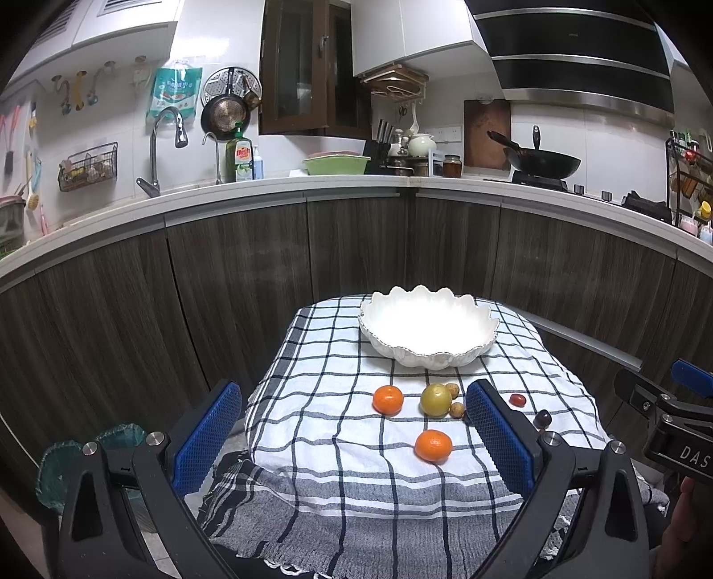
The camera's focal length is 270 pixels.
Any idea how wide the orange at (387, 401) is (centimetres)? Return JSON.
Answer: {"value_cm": 4.4}
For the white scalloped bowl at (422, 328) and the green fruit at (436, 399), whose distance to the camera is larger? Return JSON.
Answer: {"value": "white scalloped bowl"}
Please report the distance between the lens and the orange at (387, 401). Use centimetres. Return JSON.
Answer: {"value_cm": 36.7}
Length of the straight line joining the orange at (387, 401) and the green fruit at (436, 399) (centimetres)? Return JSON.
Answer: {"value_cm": 7.0}
